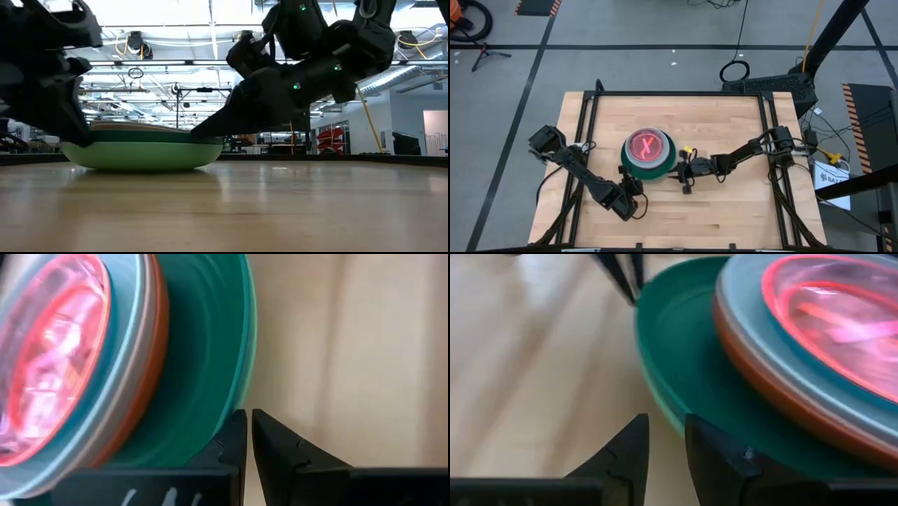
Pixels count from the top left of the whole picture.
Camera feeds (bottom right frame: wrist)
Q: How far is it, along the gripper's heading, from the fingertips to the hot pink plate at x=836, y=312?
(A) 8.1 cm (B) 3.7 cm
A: (A)
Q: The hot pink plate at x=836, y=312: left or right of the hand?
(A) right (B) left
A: (A)
